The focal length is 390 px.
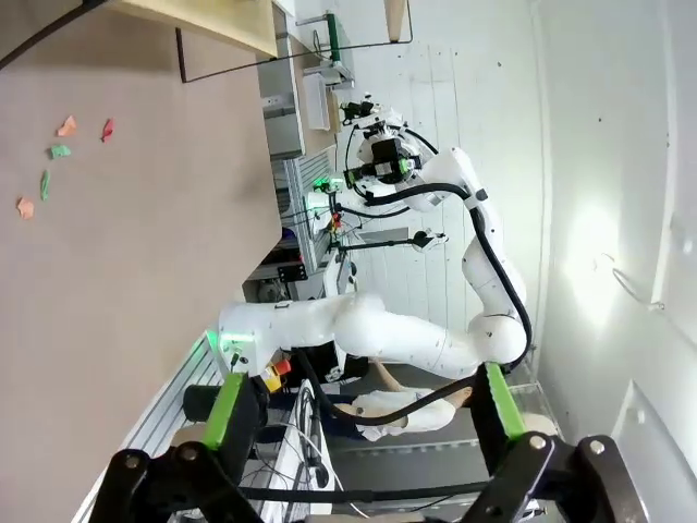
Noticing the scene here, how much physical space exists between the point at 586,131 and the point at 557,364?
6.817ft

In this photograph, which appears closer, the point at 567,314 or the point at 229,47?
the point at 229,47

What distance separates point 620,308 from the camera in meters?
2.315

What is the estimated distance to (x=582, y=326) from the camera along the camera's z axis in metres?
2.846

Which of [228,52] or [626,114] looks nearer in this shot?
[228,52]

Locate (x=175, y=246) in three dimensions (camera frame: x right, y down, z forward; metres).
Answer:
(-0.261, -0.050, 0.527)

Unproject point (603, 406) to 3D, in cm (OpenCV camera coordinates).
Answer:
(186.0, 94.4, 244.8)

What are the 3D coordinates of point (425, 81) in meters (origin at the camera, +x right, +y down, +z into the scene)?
(0.652, -1.897, 3.363)

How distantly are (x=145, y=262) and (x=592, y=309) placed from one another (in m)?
3.080

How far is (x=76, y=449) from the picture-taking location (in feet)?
0.919

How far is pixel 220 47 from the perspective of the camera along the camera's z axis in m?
0.687

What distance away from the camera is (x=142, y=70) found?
1.423 feet

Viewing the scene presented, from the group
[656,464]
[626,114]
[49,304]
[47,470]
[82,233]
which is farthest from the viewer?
[626,114]

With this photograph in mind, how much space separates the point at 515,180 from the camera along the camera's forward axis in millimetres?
3405

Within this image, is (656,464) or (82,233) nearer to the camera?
(82,233)

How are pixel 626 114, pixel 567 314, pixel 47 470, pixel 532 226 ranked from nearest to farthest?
pixel 47 470, pixel 626 114, pixel 567 314, pixel 532 226

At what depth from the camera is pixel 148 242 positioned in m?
0.459

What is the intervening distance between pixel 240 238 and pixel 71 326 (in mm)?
479

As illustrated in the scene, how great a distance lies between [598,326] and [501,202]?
4.860 feet

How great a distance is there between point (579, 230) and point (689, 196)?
4.258ft

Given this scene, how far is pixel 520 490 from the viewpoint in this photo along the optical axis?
7.5 cm

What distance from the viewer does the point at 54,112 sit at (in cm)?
28.3

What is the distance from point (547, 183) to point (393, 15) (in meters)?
3.453
